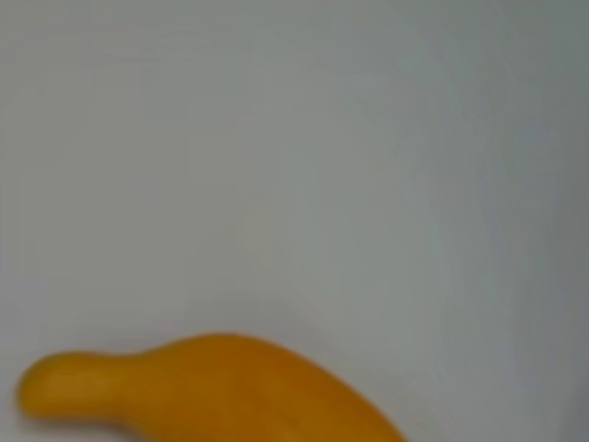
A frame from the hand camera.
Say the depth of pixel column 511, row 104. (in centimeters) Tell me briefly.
The z-distance from the camera to pixel column 511, row 104 is 30.4 centimeters.

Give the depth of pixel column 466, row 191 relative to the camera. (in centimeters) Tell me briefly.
Pixel column 466, row 191 sits 27.8 centimeters from the camera.

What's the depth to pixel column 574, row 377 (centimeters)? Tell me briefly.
Pixel column 574, row 377 lies at roughly 24.5 centimeters from the camera.

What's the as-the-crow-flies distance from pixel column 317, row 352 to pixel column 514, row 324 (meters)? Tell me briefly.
As the crow flies, pixel column 317, row 352 to pixel column 514, row 324 is 0.056 meters.

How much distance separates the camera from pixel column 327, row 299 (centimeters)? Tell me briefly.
Pixel column 327, row 299 is at a depth of 24.7 centimeters.

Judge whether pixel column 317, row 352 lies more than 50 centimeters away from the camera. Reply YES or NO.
NO.

